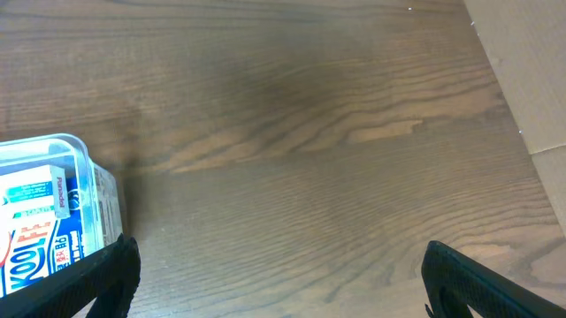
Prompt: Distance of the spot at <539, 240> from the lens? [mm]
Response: 389

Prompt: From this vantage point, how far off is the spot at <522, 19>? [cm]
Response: 40.9

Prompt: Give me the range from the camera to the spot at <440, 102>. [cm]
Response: 42.3

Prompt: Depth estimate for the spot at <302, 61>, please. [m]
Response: 0.403

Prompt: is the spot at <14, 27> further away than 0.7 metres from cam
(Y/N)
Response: N

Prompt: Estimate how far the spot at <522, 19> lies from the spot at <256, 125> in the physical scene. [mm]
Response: 412

